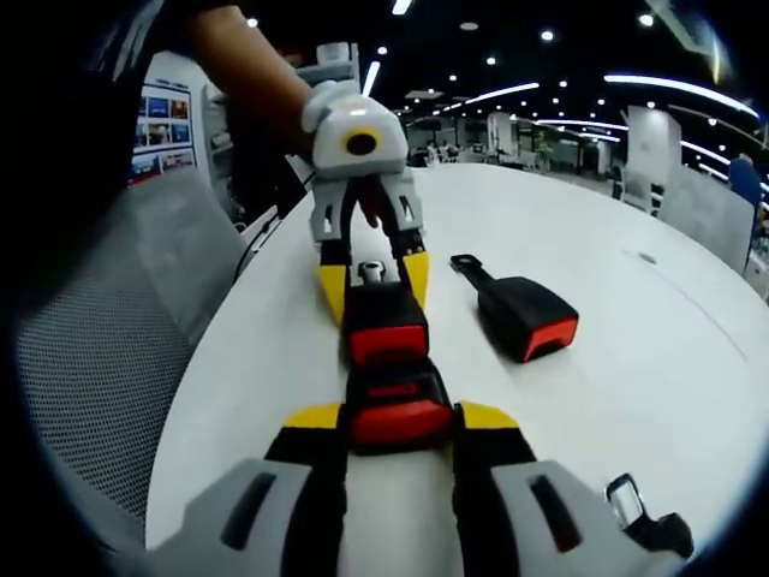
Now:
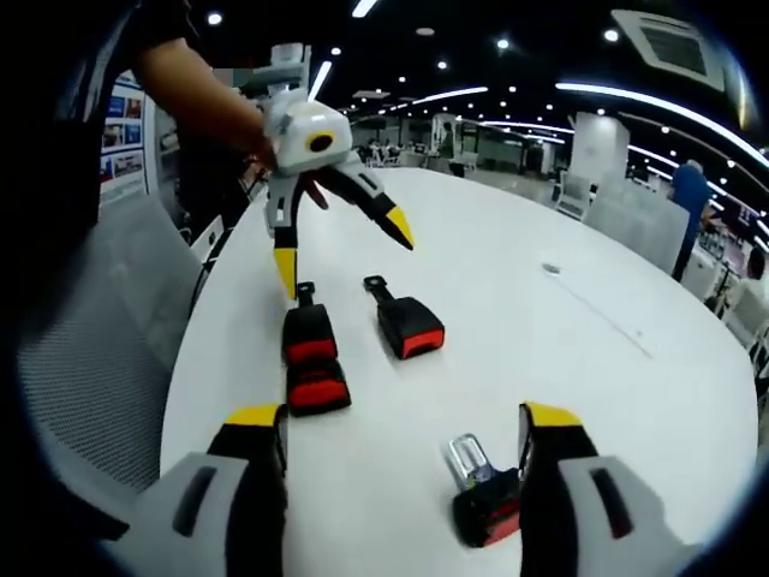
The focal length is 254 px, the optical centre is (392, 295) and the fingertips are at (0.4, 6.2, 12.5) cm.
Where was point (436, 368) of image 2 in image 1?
[567, 374]
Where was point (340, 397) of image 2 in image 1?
[442, 426]
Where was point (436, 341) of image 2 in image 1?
[567, 336]
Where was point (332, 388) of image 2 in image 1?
[429, 412]
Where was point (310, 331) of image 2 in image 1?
[387, 314]
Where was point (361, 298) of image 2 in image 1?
[450, 280]
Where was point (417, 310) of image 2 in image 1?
[537, 293]
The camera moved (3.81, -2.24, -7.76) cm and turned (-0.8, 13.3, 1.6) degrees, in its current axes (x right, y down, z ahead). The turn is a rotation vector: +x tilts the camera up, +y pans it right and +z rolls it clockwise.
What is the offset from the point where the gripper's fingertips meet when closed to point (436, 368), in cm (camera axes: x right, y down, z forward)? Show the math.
Match in image 1: (567, 374)
Lens distortion: too large to triangulate
Estimated depth ≈ 22.9 cm
Right of the camera ≈ 4.1 cm
Down from the camera ≈ 6.9 cm
Offset = (right, down, depth) - fingertips = (4.1, 6.9, 22.9) - (0.4, 6.2, 12.5) = (3.7, 0.7, 10.4) cm
Would closing now pinch that exact spot? no
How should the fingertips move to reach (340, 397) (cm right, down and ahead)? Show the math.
Match in image 1: (442, 426)
Lens distortion: too large to triangulate
Estimated depth ≈ 17.9 cm
Right of the camera ≈ -3.9 cm
Down from the camera ≈ 7.7 cm
Offset = (right, down, depth) - fingertips = (-3.9, 7.7, 17.9) - (0.4, 6.2, 12.5) = (-4.3, 1.5, 5.4) cm
Would closing now pinch that exact spot? no
